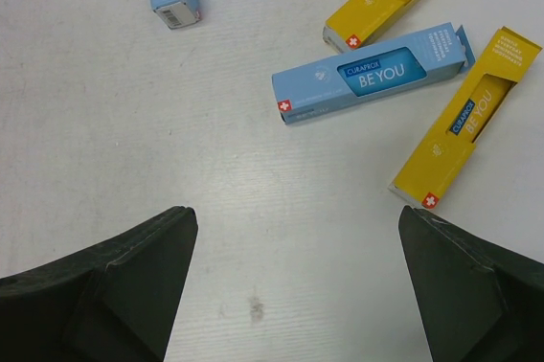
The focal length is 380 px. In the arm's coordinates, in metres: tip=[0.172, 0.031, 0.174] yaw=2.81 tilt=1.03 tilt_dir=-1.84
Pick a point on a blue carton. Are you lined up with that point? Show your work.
Blue carton: pixel (411, 61)
Where the gripper would land if lowered vertically: (313, 216)
Gap right in the picture ≈ 0.083 m
Gap up in the picture ≈ 0.129 m
Picture right, in the arm's axes = (cos(yaw), sin(yaw)) = (cos(2.81), sin(2.81)) = (-0.946, 0.326)
Picture up, in the arm's axes = (-sin(yaw), cos(yaw)) = (-0.326, -0.946)
Move = gap right · picture right + gap up · picture up = 0.083 · (-0.946, 0.326) + 0.129 · (-0.326, -0.946) = (-0.121, -0.095) m
New position = tip + move = (0.172, 0.031) + (-0.121, -0.095) = (0.051, -0.064) m
Distance to move = √((-0.121)² + (-0.095)²) = 0.154 m
Lined up (within 0.02 m)? 0.154 ≥ 0.02, so no
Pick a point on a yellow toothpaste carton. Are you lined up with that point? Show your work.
Yellow toothpaste carton: pixel (447, 146)
Where the gripper would land if lowered vertically: (313, 216)
Gap right in the picture ≈ 0.105 m
Gap up in the picture ≈ 0.054 m
Picture right, in the arm's axes = (cos(yaw), sin(yaw)) = (cos(2.81), sin(2.81)) = (-0.946, 0.326)
Picture up, in the arm's axes = (-sin(yaw), cos(yaw)) = (-0.326, -0.946)
Move = gap right · picture right + gap up · picture up = 0.105 · (-0.946, 0.326) + 0.054 · (-0.326, -0.946) = (-0.117, -0.017) m
New position = tip + move = (0.172, 0.031) + (-0.117, -0.017) = (0.055, 0.014) m
Distance to move = √((-0.117)² + (-0.017)²) = 0.118 m
Lined up (within 0.02 m)? 0.118 ≥ 0.02, so no
